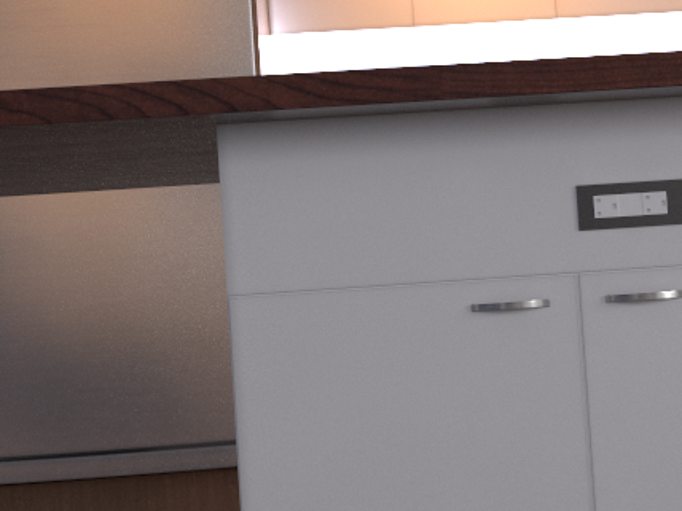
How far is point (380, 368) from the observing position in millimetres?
2075

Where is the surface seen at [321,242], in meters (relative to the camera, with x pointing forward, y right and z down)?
(2.08, -0.03, -0.02)

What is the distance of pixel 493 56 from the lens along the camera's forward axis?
4.98 m

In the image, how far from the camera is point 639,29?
4.98m

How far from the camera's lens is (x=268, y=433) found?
6.81ft

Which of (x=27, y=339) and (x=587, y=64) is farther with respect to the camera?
(x=27, y=339)

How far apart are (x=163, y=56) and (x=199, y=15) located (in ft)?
0.53

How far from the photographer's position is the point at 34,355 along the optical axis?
13.6 ft

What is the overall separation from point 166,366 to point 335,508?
2117mm

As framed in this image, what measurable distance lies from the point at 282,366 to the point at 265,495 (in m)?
0.19

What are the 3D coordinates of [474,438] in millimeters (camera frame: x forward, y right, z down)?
(2069, 197, 270)

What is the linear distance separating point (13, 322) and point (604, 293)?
2.47 metres

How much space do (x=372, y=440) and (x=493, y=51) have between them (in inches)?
123

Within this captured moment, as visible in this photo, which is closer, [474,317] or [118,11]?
[474,317]

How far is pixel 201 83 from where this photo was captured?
1.97 m

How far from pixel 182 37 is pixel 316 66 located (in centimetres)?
91

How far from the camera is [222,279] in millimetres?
4145

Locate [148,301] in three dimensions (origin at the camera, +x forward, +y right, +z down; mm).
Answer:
(4133, -551, 134)

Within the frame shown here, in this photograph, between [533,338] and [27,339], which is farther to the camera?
[27,339]

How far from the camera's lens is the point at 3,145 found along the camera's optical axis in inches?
86.5

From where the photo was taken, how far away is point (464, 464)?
207cm
